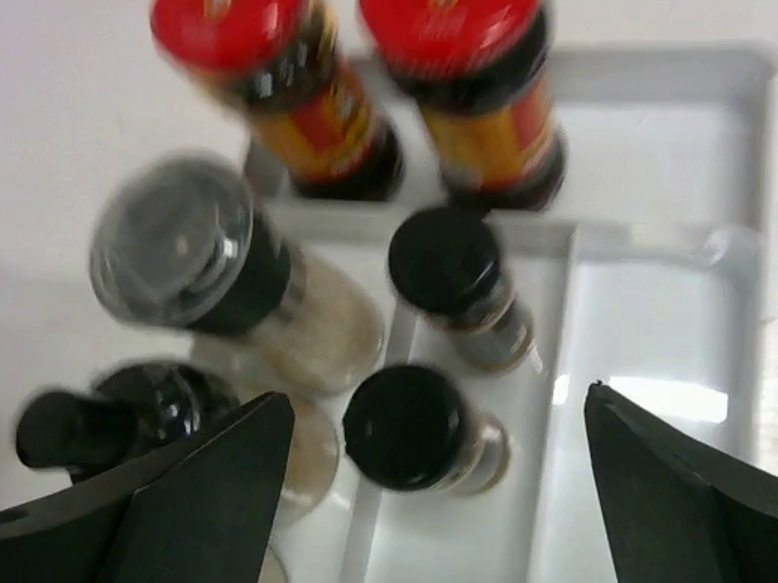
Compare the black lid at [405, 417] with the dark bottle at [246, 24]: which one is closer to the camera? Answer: the black lid
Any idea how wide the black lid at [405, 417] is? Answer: 39 mm
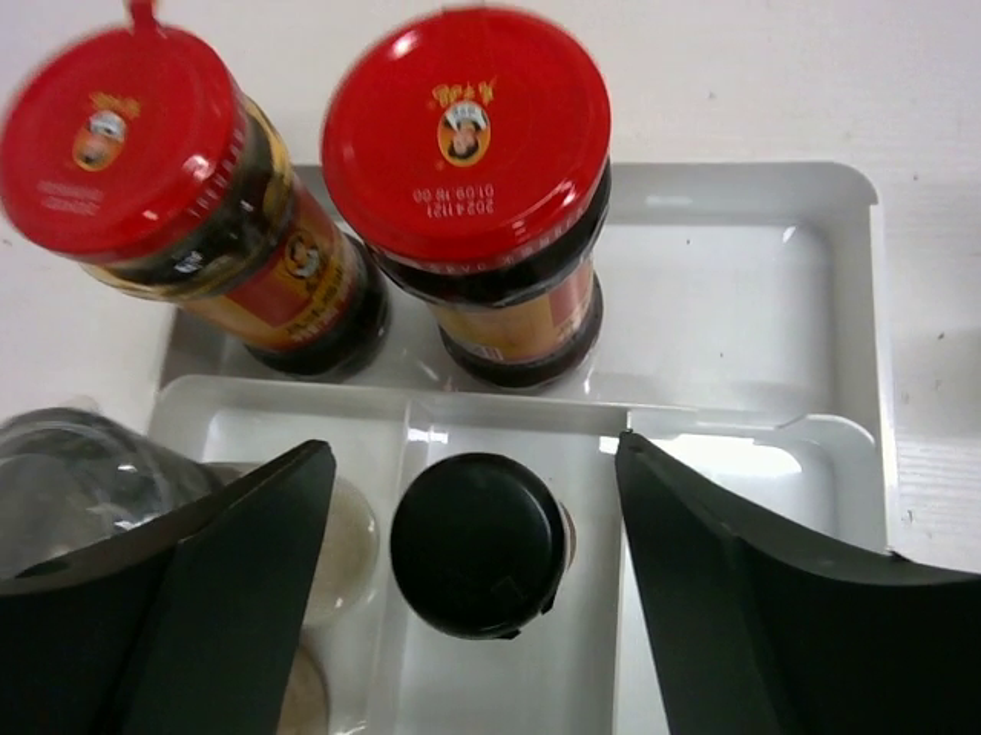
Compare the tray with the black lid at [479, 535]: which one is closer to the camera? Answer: the black lid
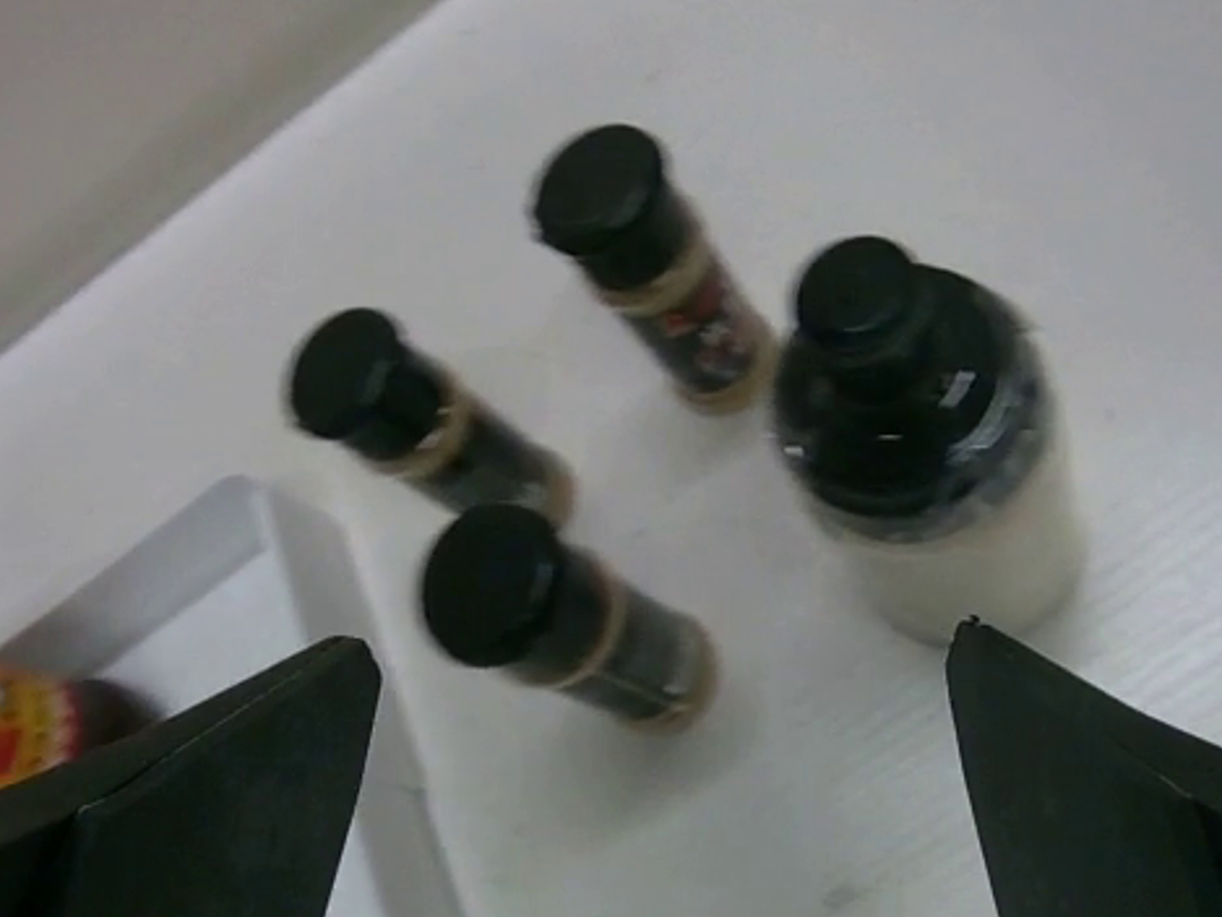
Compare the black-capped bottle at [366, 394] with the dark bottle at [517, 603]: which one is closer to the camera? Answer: the dark bottle
